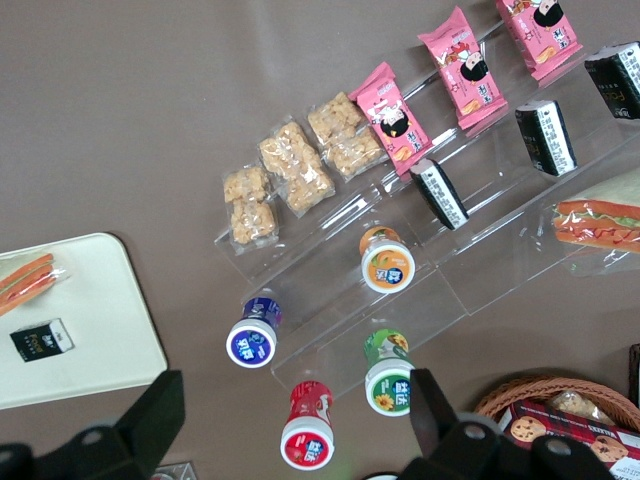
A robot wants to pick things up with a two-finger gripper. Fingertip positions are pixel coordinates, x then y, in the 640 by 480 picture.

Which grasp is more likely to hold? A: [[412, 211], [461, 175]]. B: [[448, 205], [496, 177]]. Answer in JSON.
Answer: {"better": "A", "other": "finger_hits_object"}

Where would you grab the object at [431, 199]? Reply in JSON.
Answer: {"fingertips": [[416, 206], [456, 180]]}

